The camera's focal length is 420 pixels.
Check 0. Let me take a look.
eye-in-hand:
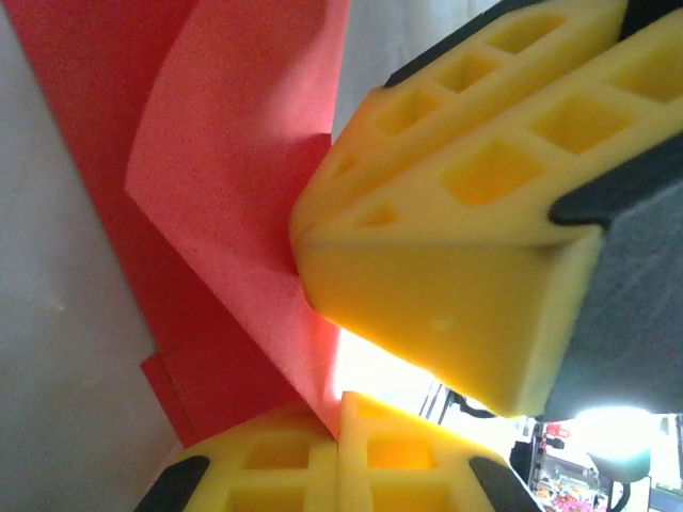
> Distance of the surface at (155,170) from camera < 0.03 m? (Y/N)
N
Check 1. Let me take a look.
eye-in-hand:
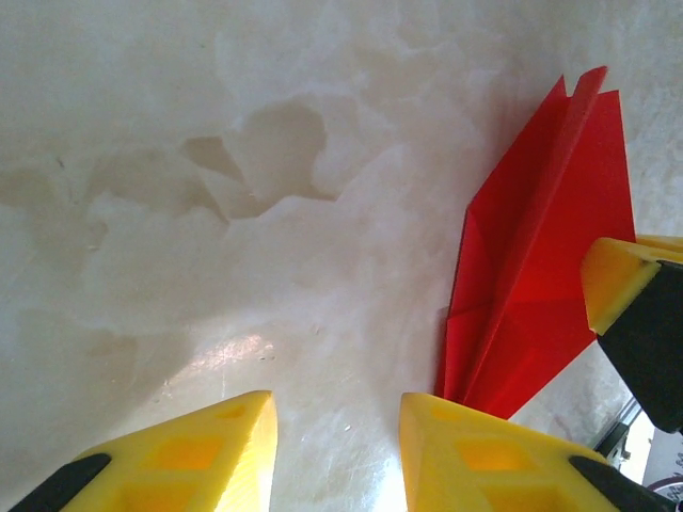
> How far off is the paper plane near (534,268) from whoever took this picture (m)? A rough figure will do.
about 0.18 m
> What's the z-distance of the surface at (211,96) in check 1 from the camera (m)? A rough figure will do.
about 0.09 m
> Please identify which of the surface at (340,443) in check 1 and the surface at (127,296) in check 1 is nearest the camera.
the surface at (127,296) in check 1
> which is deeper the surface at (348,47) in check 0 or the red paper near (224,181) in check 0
the surface at (348,47) in check 0
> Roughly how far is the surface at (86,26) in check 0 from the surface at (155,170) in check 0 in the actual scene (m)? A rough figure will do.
about 0.02 m
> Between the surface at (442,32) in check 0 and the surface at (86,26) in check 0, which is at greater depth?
the surface at (442,32) in check 0
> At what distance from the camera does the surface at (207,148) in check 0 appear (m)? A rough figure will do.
about 0.07 m
